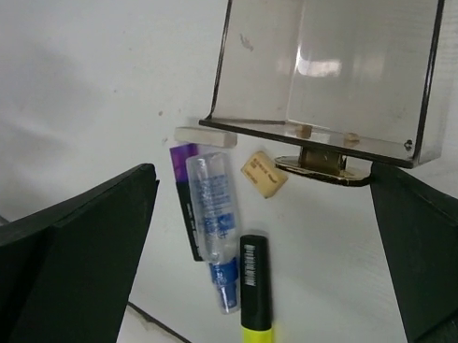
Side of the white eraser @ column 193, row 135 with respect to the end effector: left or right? Left.
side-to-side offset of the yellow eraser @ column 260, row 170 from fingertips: Left by 0.7 centimeters.
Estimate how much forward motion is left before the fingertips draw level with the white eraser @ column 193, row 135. 11.6 centimeters.
